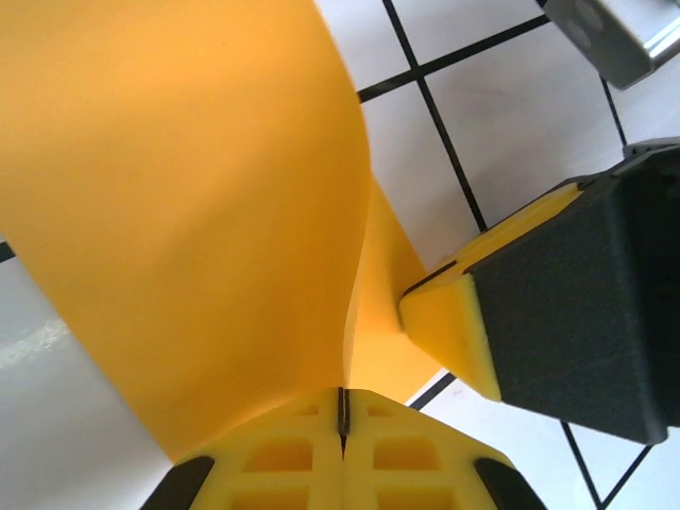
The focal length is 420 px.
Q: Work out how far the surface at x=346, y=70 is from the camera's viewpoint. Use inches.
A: 5.3 in
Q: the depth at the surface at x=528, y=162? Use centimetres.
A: 16.9 cm
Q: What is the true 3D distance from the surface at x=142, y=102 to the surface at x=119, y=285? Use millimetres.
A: 47 mm
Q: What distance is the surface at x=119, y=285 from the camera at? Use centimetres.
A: 10.5 cm
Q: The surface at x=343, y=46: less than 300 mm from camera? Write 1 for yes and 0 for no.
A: 1
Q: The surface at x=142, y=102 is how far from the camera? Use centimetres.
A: 10.8 cm
